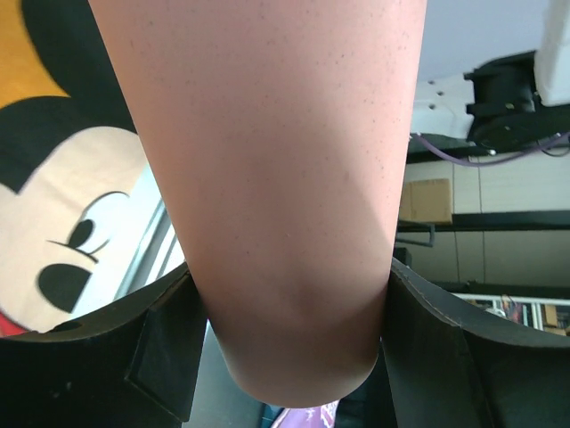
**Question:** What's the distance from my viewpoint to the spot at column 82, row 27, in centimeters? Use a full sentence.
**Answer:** The z-distance from the camera to the spot at column 82, row 27 is 33.6 cm.

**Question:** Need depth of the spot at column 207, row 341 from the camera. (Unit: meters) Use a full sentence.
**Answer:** The z-distance from the camera to the spot at column 207, row 341 is 0.484 m.

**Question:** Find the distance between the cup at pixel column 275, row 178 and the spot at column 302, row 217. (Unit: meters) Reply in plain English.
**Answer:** Straight-line distance, the cup at pixel column 275, row 178 to the spot at column 302, row 217: 0.011 m.

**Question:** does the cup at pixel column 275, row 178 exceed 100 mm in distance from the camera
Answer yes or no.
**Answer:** No.

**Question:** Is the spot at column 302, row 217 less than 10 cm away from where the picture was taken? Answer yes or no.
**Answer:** Yes.

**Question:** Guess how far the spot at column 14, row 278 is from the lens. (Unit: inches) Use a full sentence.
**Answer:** Looking through the camera, the spot at column 14, row 278 is about 11.1 in away.

